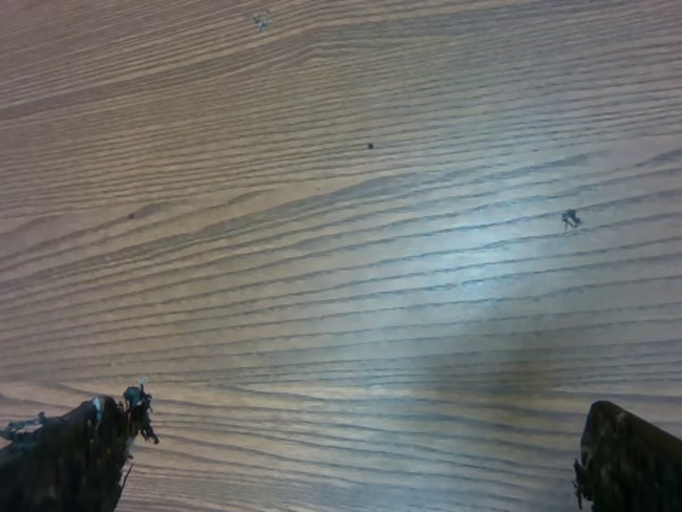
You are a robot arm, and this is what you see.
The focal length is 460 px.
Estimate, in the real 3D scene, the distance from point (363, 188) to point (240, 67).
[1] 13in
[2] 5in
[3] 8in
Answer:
[2]
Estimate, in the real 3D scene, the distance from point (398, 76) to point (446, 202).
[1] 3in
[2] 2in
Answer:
[1]
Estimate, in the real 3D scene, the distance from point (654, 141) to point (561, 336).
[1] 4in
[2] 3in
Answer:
[1]
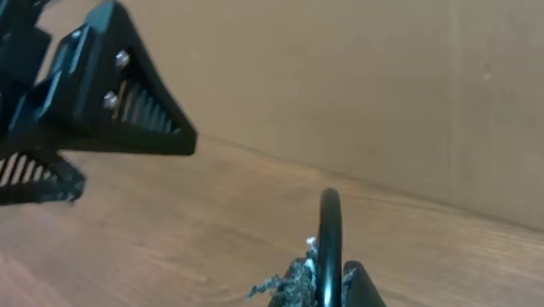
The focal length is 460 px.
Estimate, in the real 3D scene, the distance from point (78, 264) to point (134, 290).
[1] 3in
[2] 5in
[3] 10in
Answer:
[2]
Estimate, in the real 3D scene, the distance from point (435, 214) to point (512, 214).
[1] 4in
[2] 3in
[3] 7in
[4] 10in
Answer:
[1]
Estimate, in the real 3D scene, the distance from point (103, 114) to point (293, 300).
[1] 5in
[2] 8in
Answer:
[1]
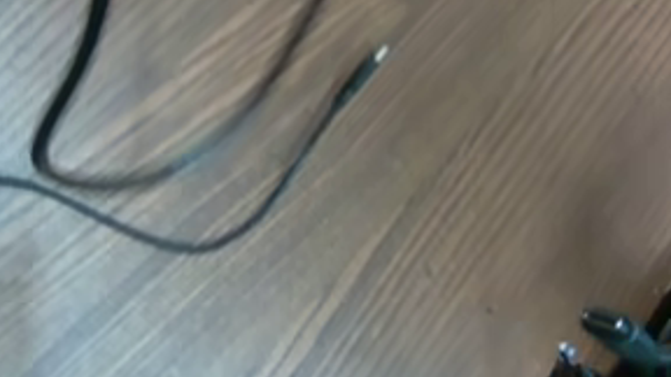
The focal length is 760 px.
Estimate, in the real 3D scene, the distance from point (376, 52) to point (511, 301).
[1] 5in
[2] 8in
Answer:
[2]
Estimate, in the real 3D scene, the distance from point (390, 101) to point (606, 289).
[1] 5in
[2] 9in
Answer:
[2]
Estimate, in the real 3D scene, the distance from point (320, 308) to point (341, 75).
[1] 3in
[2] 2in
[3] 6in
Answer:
[3]
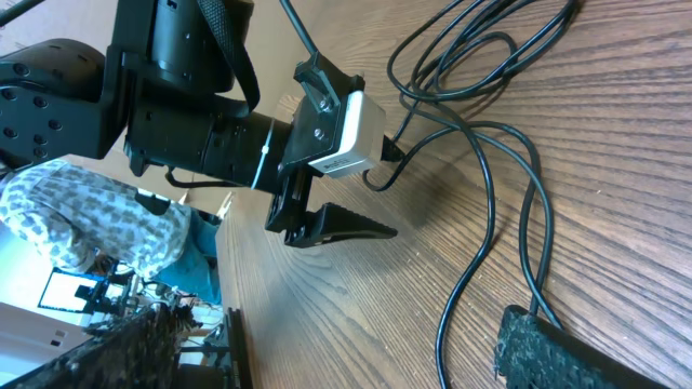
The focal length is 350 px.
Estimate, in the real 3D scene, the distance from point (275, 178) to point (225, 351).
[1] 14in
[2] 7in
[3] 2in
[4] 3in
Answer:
[1]
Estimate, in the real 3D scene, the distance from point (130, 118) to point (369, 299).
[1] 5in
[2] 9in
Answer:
[2]
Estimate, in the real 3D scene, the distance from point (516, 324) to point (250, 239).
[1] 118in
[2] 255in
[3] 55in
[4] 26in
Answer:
[4]
